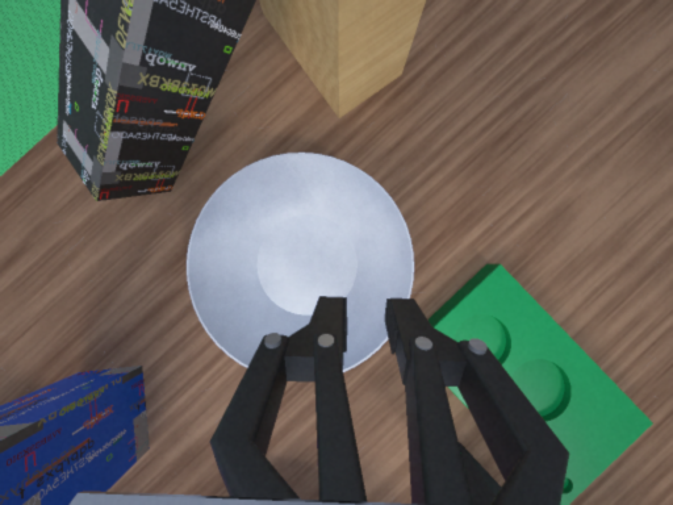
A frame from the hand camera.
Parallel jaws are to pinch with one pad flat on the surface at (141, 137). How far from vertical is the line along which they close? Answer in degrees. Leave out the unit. 90
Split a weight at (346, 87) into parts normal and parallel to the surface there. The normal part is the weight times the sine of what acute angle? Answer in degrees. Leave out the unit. 0
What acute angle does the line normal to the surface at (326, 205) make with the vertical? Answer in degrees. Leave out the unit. 44
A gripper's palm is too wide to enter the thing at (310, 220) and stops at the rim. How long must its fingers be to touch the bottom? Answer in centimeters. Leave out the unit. 3.6
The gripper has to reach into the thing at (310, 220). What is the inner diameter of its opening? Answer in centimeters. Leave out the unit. 13.6
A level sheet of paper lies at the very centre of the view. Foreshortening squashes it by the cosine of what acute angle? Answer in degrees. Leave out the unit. 2
